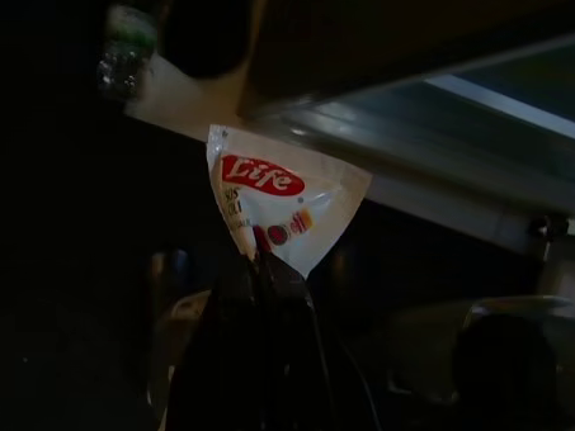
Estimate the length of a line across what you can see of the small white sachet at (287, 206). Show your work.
Physical size ≈ 3.4 cm
Opposite edges: (210, 180), (347, 227)
Size in the image = √((347 - 210)² + (227 - 180)²) = 145 px
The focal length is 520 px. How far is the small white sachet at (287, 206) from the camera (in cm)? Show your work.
Depth = focal length × physical size / size in the image = 520 × 3.4 / 145 = 12.2 cm
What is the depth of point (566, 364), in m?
0.333
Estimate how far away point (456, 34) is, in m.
0.257
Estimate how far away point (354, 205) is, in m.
0.123
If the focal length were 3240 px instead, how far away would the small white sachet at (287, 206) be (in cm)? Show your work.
Depth = focal length × physical size / size in the image = 3240 × 3.4 / 145 = 76.0 cm
